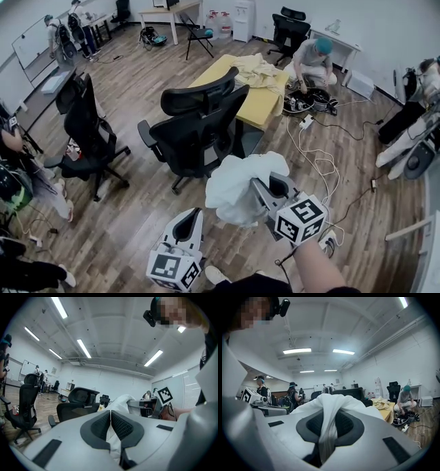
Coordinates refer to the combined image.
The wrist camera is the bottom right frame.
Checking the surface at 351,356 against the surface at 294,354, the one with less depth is the surface at 294,354.
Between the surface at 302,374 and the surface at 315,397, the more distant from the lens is the surface at 302,374.
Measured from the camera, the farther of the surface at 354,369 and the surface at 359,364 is the surface at 354,369.
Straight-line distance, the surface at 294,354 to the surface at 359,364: 4.75 m.
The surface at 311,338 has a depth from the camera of 2.01 m.
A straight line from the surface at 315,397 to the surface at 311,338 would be 2.86 m long.
